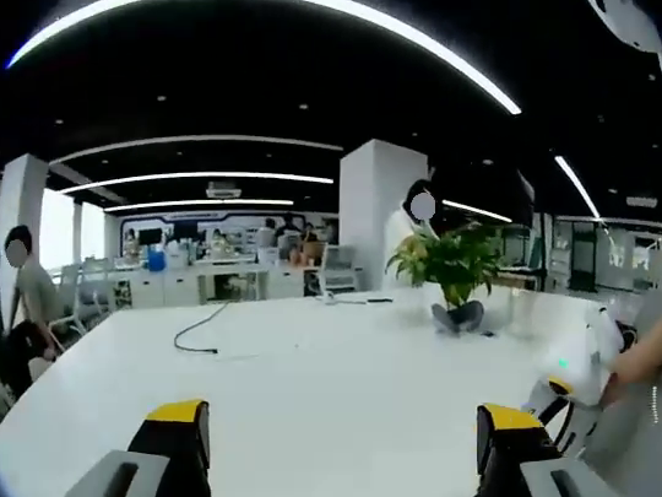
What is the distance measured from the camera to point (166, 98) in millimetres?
2127

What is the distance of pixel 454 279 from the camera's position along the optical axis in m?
0.735

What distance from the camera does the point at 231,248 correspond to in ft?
16.118

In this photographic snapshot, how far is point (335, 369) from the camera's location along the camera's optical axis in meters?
0.478

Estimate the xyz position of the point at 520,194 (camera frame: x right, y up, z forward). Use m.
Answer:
(1.357, 0.438, 1.490)

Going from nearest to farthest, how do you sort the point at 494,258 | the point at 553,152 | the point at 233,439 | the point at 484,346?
the point at 233,439
the point at 484,346
the point at 494,258
the point at 553,152

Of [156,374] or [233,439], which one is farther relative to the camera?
[156,374]

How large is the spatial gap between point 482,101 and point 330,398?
3.029 metres

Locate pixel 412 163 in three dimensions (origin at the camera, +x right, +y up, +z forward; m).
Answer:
(1.131, 1.223, 3.419)

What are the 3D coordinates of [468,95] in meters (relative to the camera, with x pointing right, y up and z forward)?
(1.392, 1.669, 2.097)

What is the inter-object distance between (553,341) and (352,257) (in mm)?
2638

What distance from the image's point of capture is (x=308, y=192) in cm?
542.3

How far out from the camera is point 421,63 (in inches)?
71.59

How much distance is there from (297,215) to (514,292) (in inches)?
195.73

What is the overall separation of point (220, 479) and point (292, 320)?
0.653m

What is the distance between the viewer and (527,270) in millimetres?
1405

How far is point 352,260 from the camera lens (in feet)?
10.215

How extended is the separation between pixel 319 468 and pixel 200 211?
537.2cm

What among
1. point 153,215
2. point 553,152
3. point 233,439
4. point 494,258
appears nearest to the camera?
point 233,439

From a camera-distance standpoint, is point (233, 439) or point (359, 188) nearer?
point (233, 439)

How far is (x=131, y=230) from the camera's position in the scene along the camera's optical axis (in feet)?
13.937

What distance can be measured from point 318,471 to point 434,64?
2687mm

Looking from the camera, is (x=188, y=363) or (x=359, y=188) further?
(x=359, y=188)
